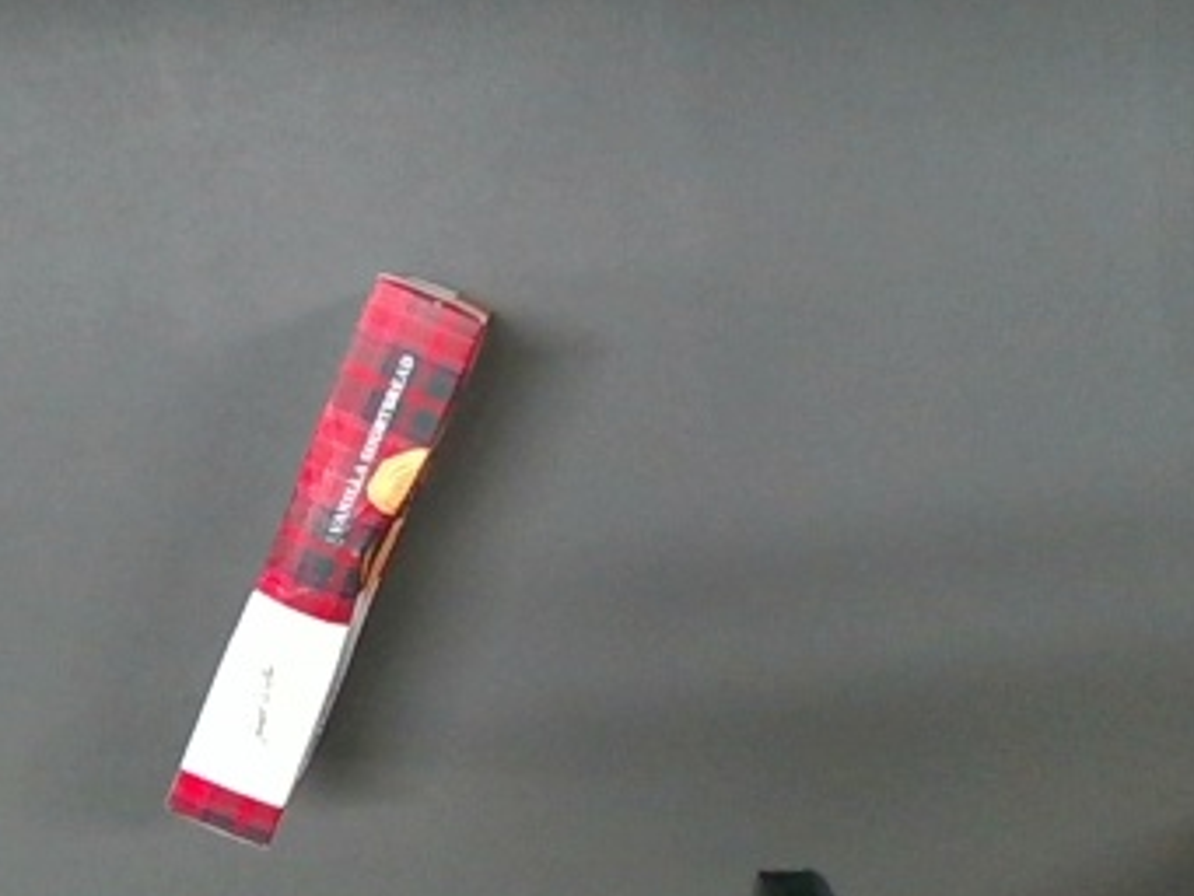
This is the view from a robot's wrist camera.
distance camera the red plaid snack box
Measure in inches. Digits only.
18.8
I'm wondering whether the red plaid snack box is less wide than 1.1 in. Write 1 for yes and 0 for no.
0
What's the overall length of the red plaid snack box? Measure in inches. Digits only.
8.6
